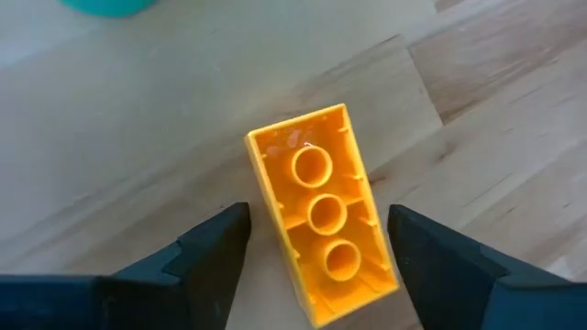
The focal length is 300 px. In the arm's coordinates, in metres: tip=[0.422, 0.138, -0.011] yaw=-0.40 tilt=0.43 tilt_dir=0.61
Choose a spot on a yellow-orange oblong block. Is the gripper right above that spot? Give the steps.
Yellow-orange oblong block: pixel (323, 225)
Spot straight below the gripper: (322, 219)
Offset right in the picture ≈ -0.004 m
Offset up in the picture ≈ 0.000 m
Picture right, in the arm's axes = (cos(yaw), sin(yaw)) = (cos(-0.40), sin(-0.40)) = (0.921, -0.389)
Picture up, in the arm's axes = (-sin(yaw), cos(yaw)) = (0.389, 0.921)
Move = offset right · picture right + offset up · picture up = -0.004 · (0.921, -0.389) + 0.000 · (0.389, 0.921) = (-0.004, 0.002) m
New position = tip + move = (0.422, 0.138) + (-0.004, 0.002) = (0.418, 0.140) m
Length of the move = √((-0.004)² + 0.002²) = 0.004 m
Lined up (within 0.02 m)? 0.004 < 0.02, so yes
